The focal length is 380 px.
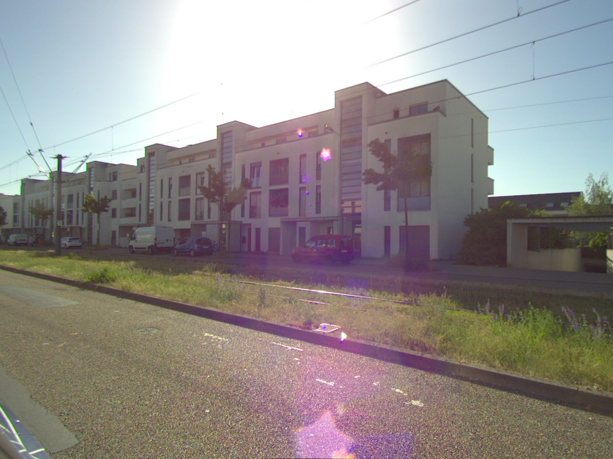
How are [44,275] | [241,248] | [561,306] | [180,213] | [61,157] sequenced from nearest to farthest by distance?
[561,306]
[44,275]
[61,157]
[241,248]
[180,213]

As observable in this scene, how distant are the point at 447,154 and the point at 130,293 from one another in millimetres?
23839

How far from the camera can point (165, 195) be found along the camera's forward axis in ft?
156

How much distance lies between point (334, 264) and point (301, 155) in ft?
48.1

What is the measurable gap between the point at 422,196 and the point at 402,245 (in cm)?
386

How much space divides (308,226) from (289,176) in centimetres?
495

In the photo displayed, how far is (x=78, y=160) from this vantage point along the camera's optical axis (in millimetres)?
29246

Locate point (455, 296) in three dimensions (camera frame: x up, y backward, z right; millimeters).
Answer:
(-1660, -9742, 3814)

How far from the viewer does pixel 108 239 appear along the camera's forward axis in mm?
60187

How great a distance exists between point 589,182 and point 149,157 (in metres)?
58.4

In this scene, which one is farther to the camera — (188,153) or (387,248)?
(188,153)

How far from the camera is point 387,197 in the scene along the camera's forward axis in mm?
27999

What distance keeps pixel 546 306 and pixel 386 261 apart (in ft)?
51.7

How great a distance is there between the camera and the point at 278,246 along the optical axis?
35.2 metres

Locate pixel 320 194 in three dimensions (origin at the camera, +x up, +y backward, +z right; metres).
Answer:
(2.93, -33.10, 1.20)

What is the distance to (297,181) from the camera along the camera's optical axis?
33.6 m

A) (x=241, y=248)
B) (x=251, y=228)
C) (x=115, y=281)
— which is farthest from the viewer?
(x=251, y=228)

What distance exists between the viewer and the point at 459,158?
2878 centimetres

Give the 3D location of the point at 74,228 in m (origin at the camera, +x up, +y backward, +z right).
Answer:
(0.07, -58.45, -35.38)

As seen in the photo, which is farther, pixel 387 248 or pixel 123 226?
pixel 123 226

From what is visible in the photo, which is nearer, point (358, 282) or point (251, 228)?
point (358, 282)

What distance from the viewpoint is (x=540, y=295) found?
412 inches

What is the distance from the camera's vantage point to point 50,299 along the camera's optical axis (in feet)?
29.0
